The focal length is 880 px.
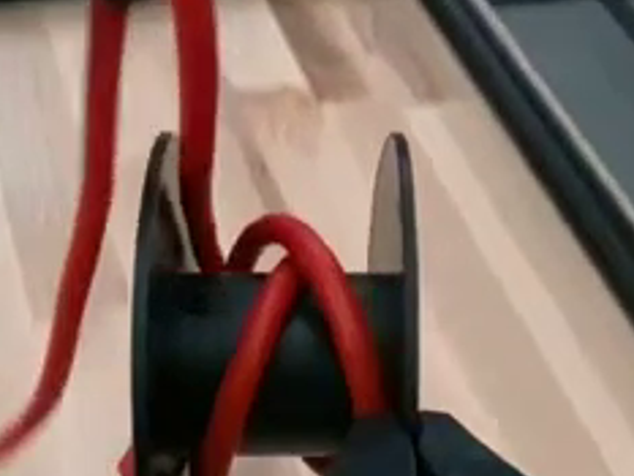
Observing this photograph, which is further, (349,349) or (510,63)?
(510,63)

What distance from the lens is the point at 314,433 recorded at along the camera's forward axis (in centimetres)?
13.1

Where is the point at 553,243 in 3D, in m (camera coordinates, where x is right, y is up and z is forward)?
(0.123, -0.004, 0.457)

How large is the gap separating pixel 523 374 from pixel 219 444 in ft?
0.990

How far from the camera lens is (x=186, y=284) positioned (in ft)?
0.427

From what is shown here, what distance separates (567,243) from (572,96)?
55.66 inches

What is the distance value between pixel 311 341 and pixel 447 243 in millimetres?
327

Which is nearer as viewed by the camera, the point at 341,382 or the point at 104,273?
the point at 341,382

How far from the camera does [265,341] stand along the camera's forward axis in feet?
0.410

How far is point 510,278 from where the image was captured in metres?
0.437

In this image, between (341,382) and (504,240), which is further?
(504,240)

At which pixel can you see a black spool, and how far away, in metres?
[268,363], 0.127 metres

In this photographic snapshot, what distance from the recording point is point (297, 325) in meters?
0.127

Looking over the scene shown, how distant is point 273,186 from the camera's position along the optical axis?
455mm

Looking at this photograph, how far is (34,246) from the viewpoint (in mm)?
411

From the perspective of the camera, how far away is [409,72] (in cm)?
52.6

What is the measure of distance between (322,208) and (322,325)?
32.5 cm

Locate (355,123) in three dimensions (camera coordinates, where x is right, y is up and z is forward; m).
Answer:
(0.021, 0.062, 0.493)
